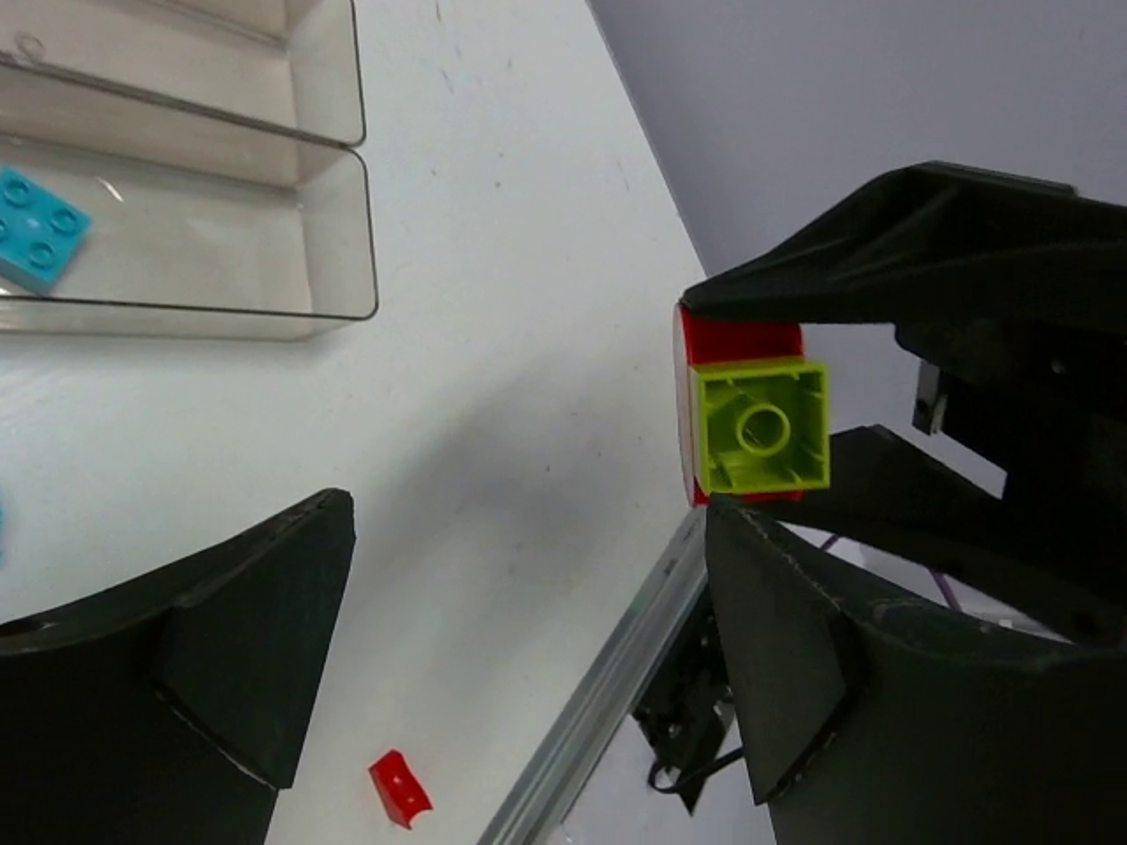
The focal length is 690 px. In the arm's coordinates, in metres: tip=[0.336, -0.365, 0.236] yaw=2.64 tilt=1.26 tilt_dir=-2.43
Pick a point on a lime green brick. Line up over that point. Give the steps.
Lime green brick: at (761, 409)
Spot straight below the gripper: (175, 542)
Gap right in the picture: about 0.055 m
Gap up in the picture: about 0.027 m
Picture right, in the arm's axes = (cos(yaw), sin(yaw)) = (cos(2.64), sin(2.64)) = (-0.877, 0.481)
Picture up, in the arm's axes = (-sin(yaw), cos(yaw)) = (-0.481, -0.877)
Move = gap right * picture right + gap up * picture up = 0.055 * (-0.877, 0.481) + 0.027 * (-0.481, -0.877) = (-0.061, 0.003) m
Goal = tip + move = (0.336, -0.365) + (-0.061, 0.003) = (0.275, -0.362) m
Length of the move = sqrt((-0.061)^2 + 0.003^2) = 0.061 m
Lined up before the move (within 0.02 m)? 0.061 >= 0.02, so no
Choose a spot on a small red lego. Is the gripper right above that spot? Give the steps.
Small red lego: at (405, 800)
Spot straight below the gripper: (175, 542)
Gap right in the picture: about 0.120 m
Gap up in the picture: about -0.126 m
Picture right, in the arm's axes = (cos(yaw), sin(yaw)) = (cos(2.64), sin(2.64)) = (-0.877, 0.481)
Picture up, in the arm's axes = (-sin(yaw), cos(yaw)) = (-0.481, -0.877)
Move = gap right * picture right + gap up * picture up = 0.120 * (-0.877, 0.481) + (-0.126) * (-0.481, -0.877) = (-0.045, 0.168) m
Goal = tip + move = (0.336, -0.365) + (-0.045, 0.168) = (0.291, -0.197) m
Length of the move = sqrt((-0.045)^2 + 0.168^2) = 0.174 m
Lined up (within 0.02 m)? 0.174 >= 0.02, so no
